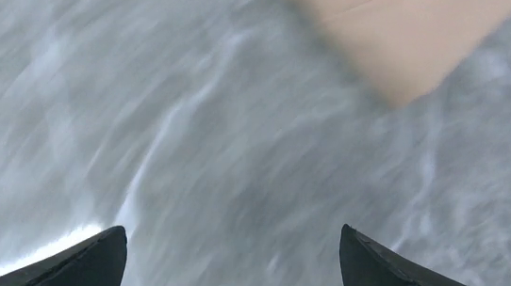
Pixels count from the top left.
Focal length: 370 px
how much distance between gripper fingers and the tan cloth at pixel (354, 0)
Measure in cm. Answer: Estimated at 22.1 centimetres.
